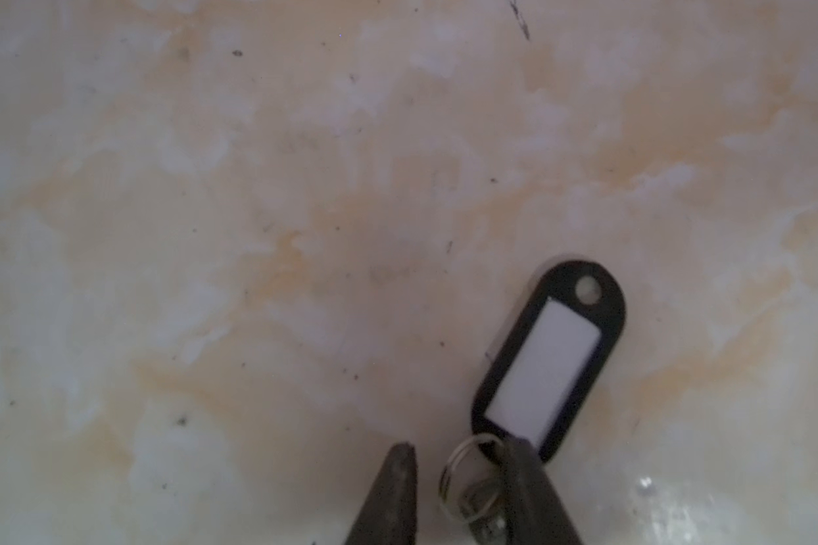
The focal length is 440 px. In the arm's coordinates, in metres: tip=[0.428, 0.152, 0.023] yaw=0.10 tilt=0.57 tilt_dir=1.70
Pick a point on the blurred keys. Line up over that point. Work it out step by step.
Blurred keys: at (548, 361)
Where the gripper would land: (454, 463)
Error right in the image ≈ 0.021 m
Error up in the image ≈ 0.021 m
Image right, in the arm's axes = (cos(yaw), sin(yaw)) = (cos(0.10), sin(0.10)) = (0.995, 0.100)
Image up, in the arm's axes = (-sin(yaw), cos(yaw)) = (-0.100, 0.995)
Move = error right × image right + error up × image up = 0.021 × (0.995, 0.100) + 0.021 × (-0.100, 0.995) = (0.019, 0.023) m
Target = tip + move = (0.428, 0.152) + (0.019, 0.023) = (0.447, 0.175) m
Length of the move = √(0.019² + 0.023²) = 0.030 m
Lined up before moving (within 0.02 m)? 0.030 ≥ 0.02, so no
